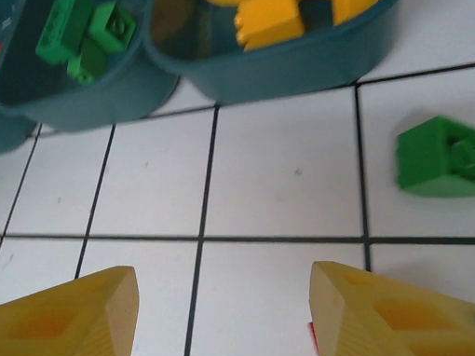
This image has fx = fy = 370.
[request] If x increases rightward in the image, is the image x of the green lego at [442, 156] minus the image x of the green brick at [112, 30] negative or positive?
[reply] positive
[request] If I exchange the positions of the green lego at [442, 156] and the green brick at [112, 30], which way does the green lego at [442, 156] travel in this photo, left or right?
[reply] left
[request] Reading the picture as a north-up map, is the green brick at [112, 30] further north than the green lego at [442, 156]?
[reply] yes
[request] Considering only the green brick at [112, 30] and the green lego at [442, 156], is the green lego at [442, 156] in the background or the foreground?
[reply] the foreground
